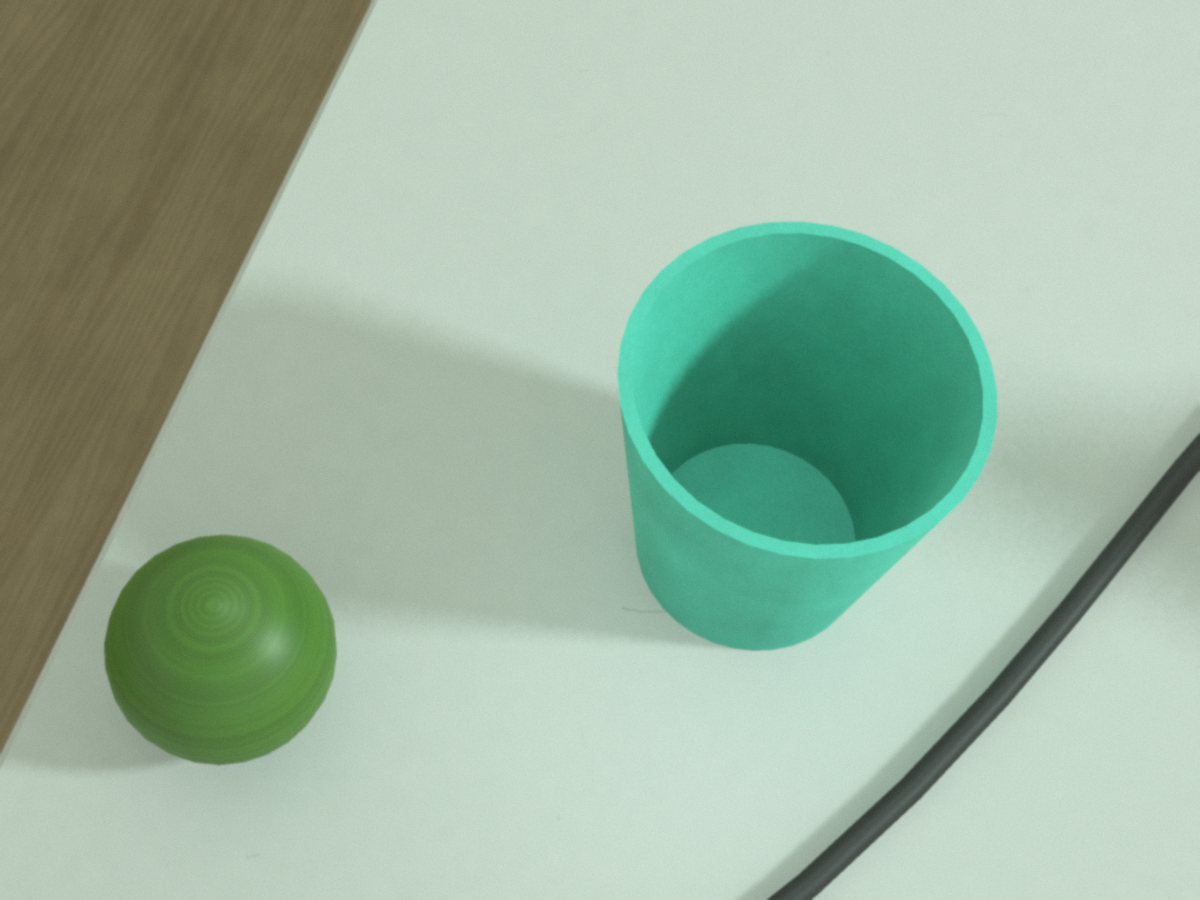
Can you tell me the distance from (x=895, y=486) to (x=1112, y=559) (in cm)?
6.3

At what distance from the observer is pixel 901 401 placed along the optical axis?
0.470 meters

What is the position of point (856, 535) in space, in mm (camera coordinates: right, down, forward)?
(61, 20, 501)

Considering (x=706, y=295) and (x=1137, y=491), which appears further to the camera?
(x=1137, y=491)

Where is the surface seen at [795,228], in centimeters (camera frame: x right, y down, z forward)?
(4.2, -4.7, 44.9)

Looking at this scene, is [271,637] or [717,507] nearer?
[271,637]

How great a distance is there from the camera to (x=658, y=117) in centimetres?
55.7

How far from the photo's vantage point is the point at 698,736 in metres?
0.480

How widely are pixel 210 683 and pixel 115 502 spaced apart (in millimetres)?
1086

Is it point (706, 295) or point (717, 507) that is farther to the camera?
point (717, 507)

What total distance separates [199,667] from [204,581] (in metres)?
0.018

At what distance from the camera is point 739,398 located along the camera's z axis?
49.5cm

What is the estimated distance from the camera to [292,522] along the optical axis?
495 millimetres

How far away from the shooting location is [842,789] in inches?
18.77

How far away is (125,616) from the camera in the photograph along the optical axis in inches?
17.22

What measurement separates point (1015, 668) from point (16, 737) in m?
0.227

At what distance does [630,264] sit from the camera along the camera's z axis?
1.758ft
